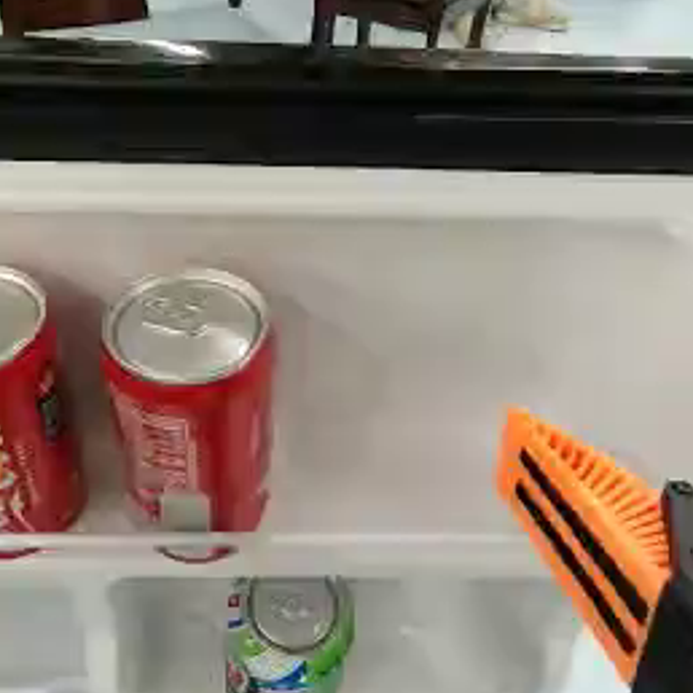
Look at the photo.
In a horizontally flipped, selfie-style version of this photo, is the fridge near [471, 232] on the left or right?
[A] right [B] left
[B]
Does the green can near [291, 627] miss out on being the less distant of it and the red can near [189, 345] from the lens?
[A] no [B] yes
[B]
Suppose one were moved onto the camera's line of sight to the other, both keeping their distances. Which of the red can near [189, 345] or the green can near [291, 627] would be blocked?
[A] the red can [B] the green can
[B]
